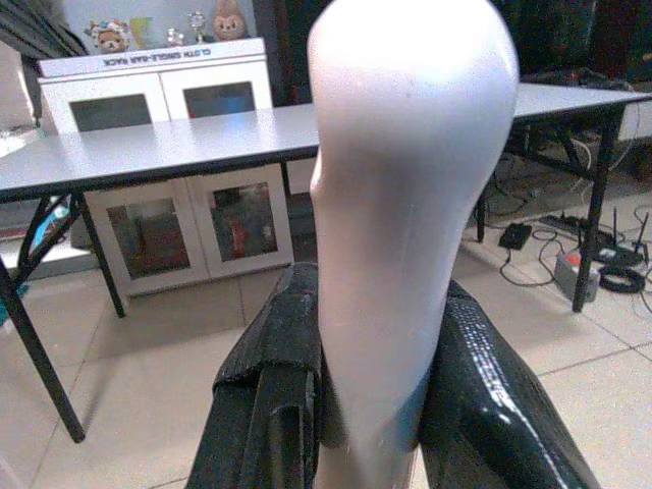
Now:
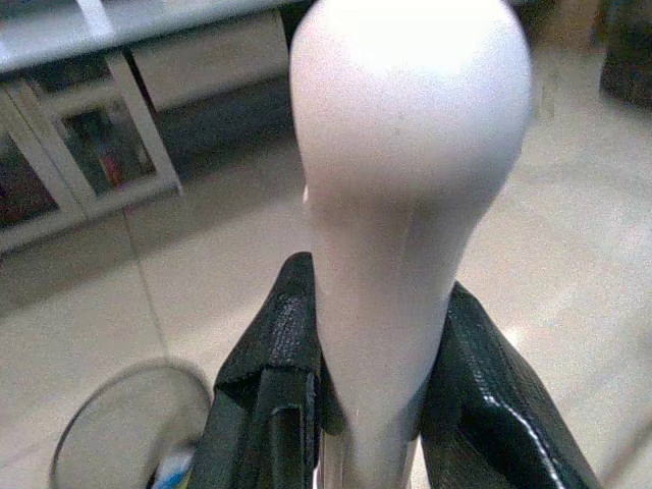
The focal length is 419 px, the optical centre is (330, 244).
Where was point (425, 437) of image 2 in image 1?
on the gripper
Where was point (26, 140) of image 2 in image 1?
[183, 205]
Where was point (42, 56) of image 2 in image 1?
[234, 150]
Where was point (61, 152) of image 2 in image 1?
[206, 218]
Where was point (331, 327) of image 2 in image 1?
moved
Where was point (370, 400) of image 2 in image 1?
moved
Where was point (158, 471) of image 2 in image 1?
out of view
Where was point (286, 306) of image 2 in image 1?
on the gripper
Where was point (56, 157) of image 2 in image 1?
[200, 222]
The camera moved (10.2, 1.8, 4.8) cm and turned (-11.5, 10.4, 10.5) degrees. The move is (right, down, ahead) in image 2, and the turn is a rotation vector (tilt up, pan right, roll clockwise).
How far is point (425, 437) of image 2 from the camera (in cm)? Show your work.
Same point in image 1: it moves with the camera, so can't triangulate
Depth by eye ≈ 7.2 cm
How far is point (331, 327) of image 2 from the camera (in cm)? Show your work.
Same point in image 1: it moved, so can't triangulate
Depth by eye ≈ 6.3 cm
